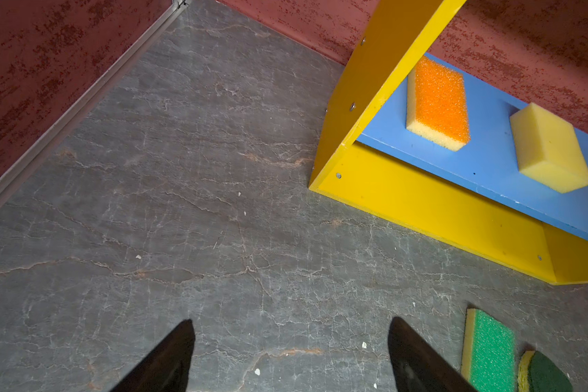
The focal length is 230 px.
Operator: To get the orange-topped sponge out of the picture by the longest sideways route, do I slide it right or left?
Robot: left
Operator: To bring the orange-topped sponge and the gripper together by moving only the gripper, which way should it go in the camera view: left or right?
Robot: right
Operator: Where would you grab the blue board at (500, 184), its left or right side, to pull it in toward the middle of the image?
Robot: left
